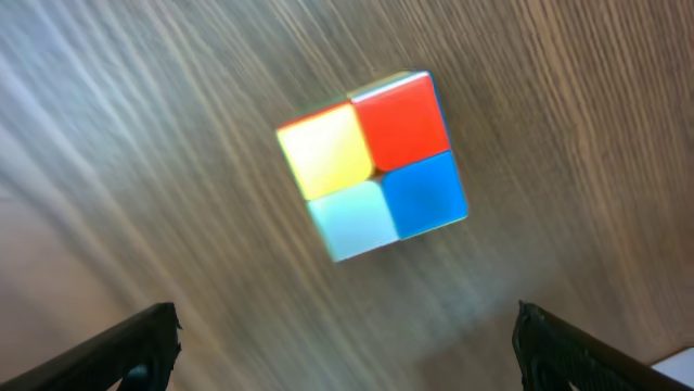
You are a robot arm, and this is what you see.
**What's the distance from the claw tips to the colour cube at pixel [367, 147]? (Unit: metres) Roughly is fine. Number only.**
0.05

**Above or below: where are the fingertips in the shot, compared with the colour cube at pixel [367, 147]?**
below

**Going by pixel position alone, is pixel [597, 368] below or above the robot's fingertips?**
below

